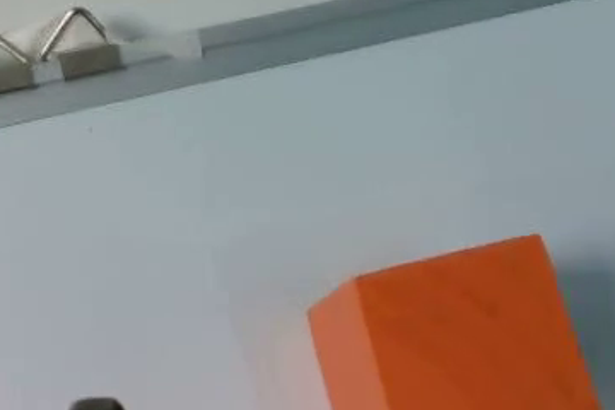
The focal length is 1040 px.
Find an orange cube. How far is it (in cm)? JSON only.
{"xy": [458, 364], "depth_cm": 25.2}
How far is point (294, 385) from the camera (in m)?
0.30
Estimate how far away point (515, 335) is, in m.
0.26
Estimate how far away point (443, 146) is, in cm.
33.1
